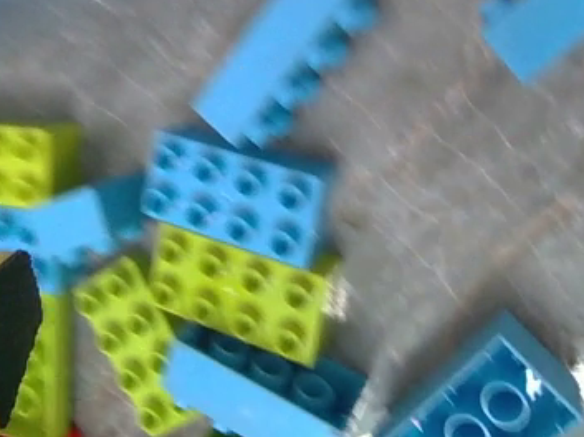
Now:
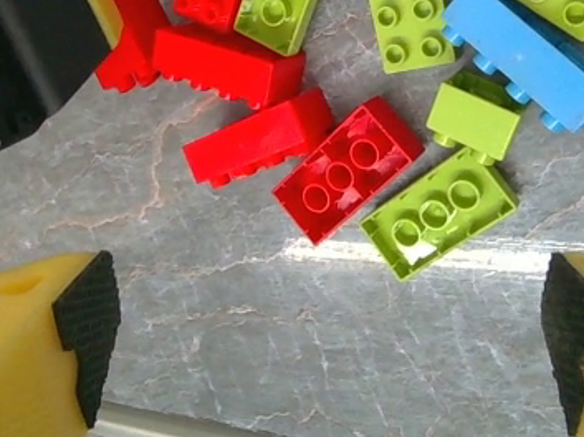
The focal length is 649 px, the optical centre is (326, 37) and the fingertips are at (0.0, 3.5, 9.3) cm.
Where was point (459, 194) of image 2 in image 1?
out of view
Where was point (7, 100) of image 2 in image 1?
out of view
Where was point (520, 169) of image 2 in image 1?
out of view
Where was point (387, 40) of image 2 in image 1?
[139, 403]
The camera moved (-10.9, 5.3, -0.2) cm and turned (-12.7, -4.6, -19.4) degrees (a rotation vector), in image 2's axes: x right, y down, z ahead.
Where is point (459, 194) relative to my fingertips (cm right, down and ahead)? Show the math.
Match in image 1: out of view, so can't triangulate
Depth by eye ≈ 27.1 cm
Right of the camera = (x - centre x) × depth / focal length = (459 - 326) × 27.1 / 649 = 5.6 cm
Down from the camera = (y - centre y) × depth / focal length = (194 - 37) × 27.1 / 649 = 6.6 cm
Offset = (right, down, depth) - fingertips = (5.6, 6.6, 27.1) - (0.0, 3.5, 9.3) = (5.6, 3.1, 17.8) cm
Between the fingers? no
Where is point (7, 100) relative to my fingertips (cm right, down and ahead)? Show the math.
Match in image 1: out of view, so can't triangulate
Depth by eye ≈ 23.1 cm
Right of the camera = (x - centre x) × depth / focal length = (7 - 326) × 23.1 / 649 = -11.4 cm
Down from the camera = (y - centre y) × depth / focal length = (100 - 37) × 23.1 / 649 = 2.2 cm
Offset = (right, down, depth) - fingertips = (-11.4, 2.2, 23.1) - (0.0, 3.5, 9.3) = (-11.4, -1.3, 13.8) cm
Between the fingers? no
